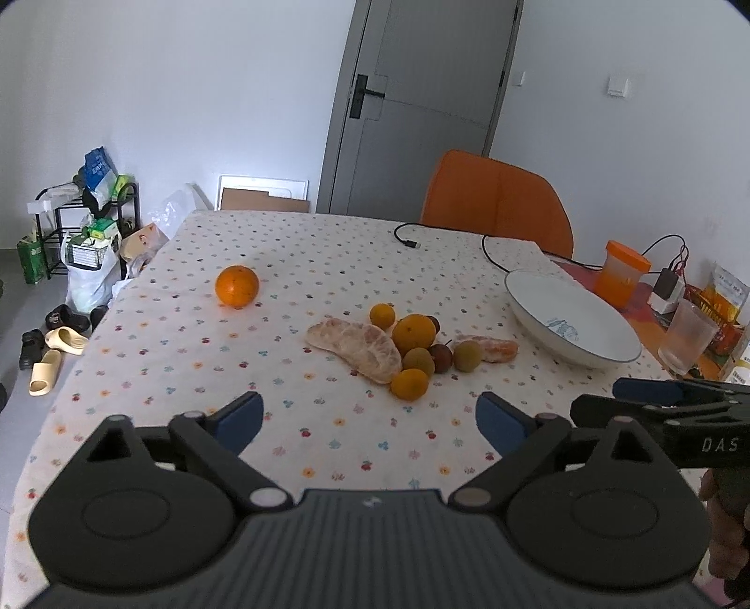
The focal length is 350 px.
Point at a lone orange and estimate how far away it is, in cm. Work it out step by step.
Pixel: (237, 286)
Endpoints: (237, 264), (237, 309)
Size in the image = 309 - 264 = 45 px
True size ≈ 4.3 cm
Distance from the camera = focal length * true size / size in the image = 350 * 4.3 / 45 = 33.4 cm
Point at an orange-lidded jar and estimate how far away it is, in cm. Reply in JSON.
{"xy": [624, 272], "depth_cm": 52.3}
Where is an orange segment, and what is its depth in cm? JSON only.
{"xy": [497, 348], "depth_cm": 31.9}
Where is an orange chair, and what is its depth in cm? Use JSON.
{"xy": [497, 205], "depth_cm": 88.0}
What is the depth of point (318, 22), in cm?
122.1
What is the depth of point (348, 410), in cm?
24.7
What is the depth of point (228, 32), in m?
1.150
